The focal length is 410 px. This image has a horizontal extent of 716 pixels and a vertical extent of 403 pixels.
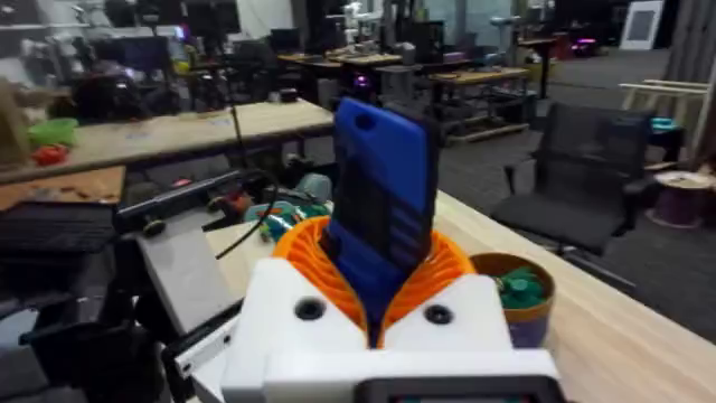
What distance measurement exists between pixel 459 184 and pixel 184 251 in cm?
298.3

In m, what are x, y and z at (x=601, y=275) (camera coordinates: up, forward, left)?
(-0.424, 2.153, -1.257)

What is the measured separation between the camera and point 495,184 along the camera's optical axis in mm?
3172

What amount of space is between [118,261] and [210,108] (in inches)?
114.48

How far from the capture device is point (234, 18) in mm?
5441

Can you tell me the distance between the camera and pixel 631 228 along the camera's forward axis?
174.1 cm

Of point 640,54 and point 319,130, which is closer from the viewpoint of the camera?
point 319,130

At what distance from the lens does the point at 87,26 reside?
4.79 metres

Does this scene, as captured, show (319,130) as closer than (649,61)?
Yes

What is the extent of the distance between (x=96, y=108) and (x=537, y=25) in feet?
16.24

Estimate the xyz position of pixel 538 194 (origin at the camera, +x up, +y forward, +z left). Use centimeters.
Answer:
(0.7, 211.2, -90.8)

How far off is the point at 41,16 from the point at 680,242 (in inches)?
250.91

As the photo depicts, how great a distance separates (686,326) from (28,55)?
6273 millimetres

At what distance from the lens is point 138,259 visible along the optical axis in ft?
1.24

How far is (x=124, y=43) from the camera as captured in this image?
4127 millimetres

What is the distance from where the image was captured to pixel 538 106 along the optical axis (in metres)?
4.91

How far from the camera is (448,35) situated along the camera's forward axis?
17.292ft

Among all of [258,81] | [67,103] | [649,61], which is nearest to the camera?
[67,103]

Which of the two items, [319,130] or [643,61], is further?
[643,61]

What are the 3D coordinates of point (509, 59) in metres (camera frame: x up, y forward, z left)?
(1.535, 4.622, -1.659)

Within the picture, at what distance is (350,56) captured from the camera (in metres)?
4.89

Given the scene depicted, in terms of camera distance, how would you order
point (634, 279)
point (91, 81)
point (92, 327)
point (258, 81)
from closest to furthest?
point (92, 327) < point (634, 279) < point (91, 81) < point (258, 81)

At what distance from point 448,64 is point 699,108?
2244 mm
